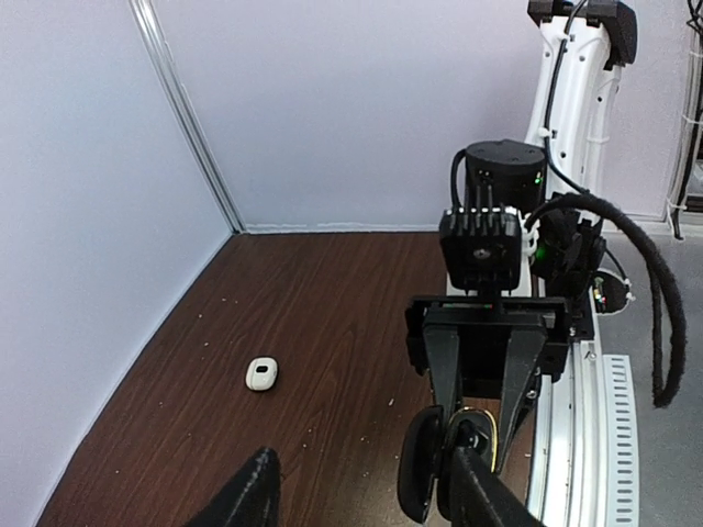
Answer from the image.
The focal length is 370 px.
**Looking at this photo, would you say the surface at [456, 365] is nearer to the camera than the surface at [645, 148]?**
yes

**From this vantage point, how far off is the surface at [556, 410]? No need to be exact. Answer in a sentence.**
The camera is 38 cm from the surface at [556, 410].

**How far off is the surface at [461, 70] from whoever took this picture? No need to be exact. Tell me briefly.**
Roughly 53 cm from the viewpoint.

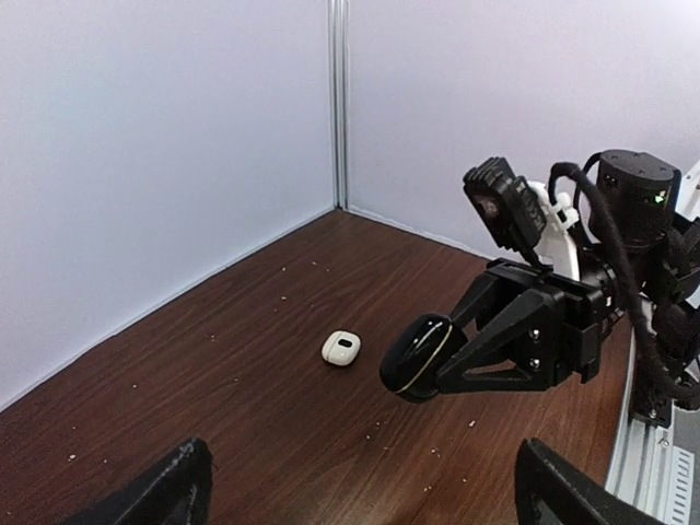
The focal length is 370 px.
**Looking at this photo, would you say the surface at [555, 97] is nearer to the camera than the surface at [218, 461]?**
no

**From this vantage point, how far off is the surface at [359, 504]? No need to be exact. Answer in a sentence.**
The camera is 32 cm from the surface at [359, 504].

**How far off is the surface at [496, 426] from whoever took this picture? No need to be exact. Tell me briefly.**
Roughly 40 cm from the viewpoint.

